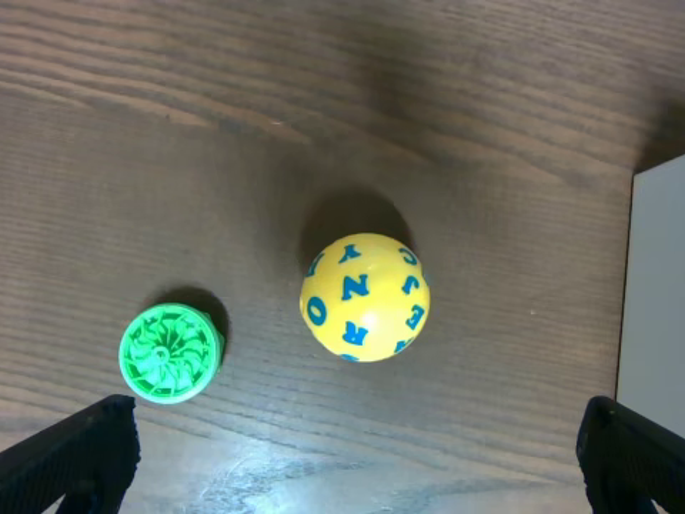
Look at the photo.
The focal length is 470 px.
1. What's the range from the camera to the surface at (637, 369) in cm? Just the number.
25.6
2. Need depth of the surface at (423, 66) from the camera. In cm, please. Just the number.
29.3
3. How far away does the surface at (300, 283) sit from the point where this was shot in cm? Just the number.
27.5
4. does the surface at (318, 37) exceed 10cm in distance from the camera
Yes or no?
Yes
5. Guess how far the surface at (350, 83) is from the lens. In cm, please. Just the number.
29.0
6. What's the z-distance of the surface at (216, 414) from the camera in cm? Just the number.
26.5
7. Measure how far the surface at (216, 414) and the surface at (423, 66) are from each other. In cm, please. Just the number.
24.6
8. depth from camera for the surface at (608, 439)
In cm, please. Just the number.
8.0
